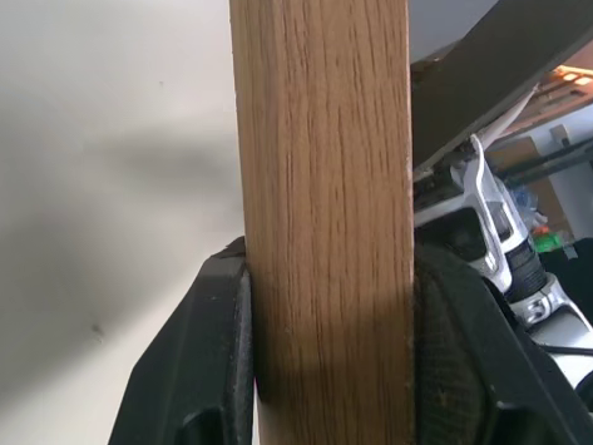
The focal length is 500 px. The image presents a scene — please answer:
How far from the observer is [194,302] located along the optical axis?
73mm

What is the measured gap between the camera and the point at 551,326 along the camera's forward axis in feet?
1.01

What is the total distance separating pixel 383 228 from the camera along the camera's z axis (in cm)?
7.7

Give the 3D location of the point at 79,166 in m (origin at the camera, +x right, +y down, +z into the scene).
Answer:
(-0.106, -0.027, 0.236)

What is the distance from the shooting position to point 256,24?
3.09 inches

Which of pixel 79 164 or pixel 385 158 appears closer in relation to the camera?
pixel 385 158

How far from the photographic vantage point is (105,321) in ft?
0.71

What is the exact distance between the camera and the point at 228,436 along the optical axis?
0.198 feet

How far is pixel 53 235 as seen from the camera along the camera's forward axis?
209 millimetres

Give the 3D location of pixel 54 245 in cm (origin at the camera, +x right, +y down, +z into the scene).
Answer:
(-10.3, 1.0, 20.8)

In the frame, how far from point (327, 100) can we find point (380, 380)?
4.5 cm

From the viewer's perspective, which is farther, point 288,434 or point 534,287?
point 534,287

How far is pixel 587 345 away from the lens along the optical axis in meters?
0.32

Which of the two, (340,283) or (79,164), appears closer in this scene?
(340,283)

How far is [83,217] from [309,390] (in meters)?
0.18

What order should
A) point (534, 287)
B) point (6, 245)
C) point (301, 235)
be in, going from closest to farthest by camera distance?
point (301, 235) → point (6, 245) → point (534, 287)

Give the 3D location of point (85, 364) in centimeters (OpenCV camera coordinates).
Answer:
(-8.6, 5.8, 20.0)

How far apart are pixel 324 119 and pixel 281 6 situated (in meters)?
0.02

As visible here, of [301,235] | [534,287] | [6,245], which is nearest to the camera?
[301,235]

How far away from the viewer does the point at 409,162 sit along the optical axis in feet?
0.26

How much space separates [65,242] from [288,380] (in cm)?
16.8

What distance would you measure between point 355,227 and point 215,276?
0.02 m
